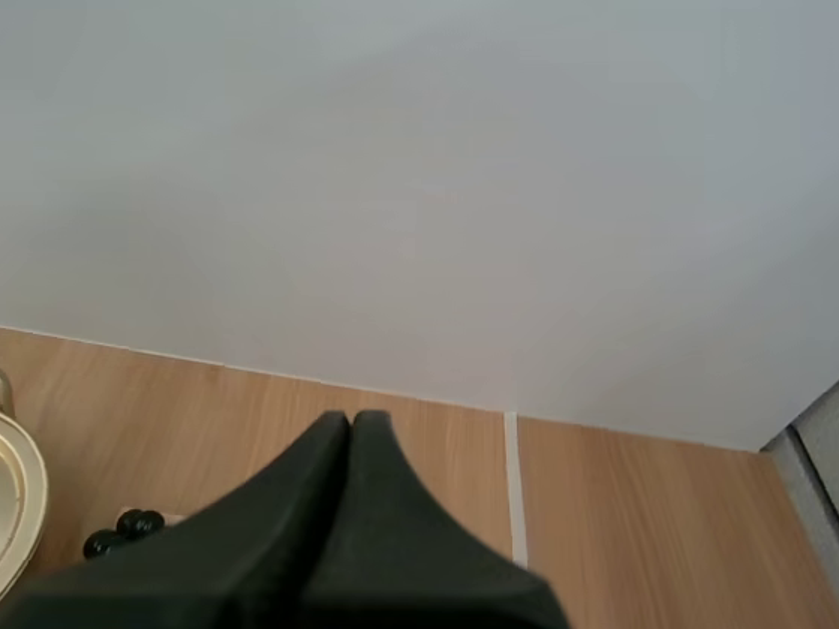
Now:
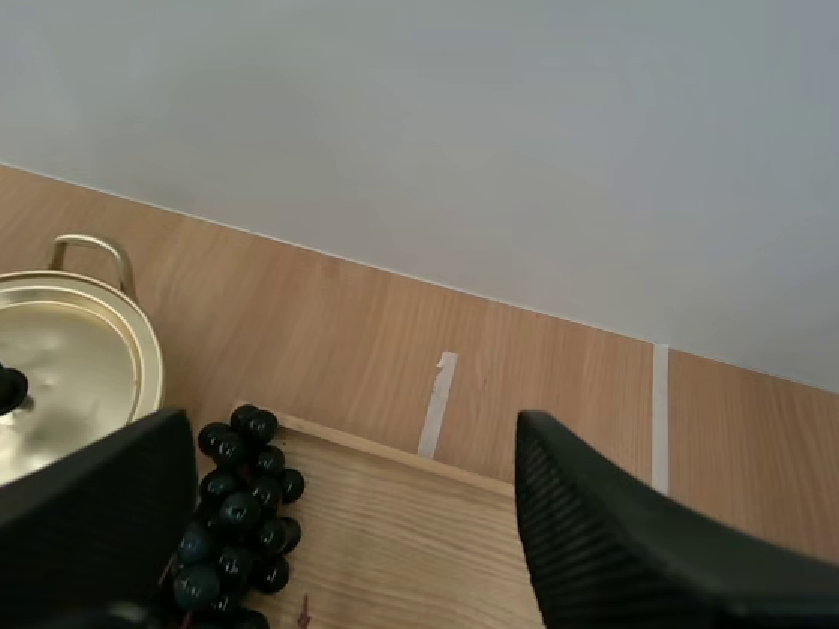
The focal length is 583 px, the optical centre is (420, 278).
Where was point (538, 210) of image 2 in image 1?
[388, 306]
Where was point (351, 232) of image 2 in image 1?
[228, 340]
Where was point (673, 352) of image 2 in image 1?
[520, 418]
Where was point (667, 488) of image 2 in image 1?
[525, 536]
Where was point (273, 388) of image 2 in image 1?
[158, 493]
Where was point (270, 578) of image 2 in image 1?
out of view
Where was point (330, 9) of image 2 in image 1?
[198, 157]
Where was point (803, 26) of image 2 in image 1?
[549, 160]
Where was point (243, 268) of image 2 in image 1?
[124, 383]
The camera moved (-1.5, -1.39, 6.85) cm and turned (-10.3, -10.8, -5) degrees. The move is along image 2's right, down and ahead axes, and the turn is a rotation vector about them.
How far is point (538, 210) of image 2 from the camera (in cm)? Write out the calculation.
In image 1: (388, 306)
Lens distortion: small
With the camera's turn undone = (388, 306) rotated by (10.3, 10.8, 5) degrees = (501, 202)
Disparity in x = 501 - 538 = -37 px
Pixels from centre = 501 - 420 = 81 px
Depth = (focal length · move right - pixels from centre · move ahead) / disparity = (583 · (-1.5) - 81 · 6.85) / (-37) = (-874.5 - 554.85) / (-37) = -1429.35 / (-37) = 38.6 cm
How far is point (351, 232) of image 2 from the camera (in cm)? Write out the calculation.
In image 1: (228, 340)
Lens distortion: small
With the camera's turn undone = (228, 340) rotated by (10.3, 10.8, 5) degrees = (344, 223)
Disparity in y = 223 - 232 = -9 px, too small to triangulate
Estimated depth ≈ 45.7 cm
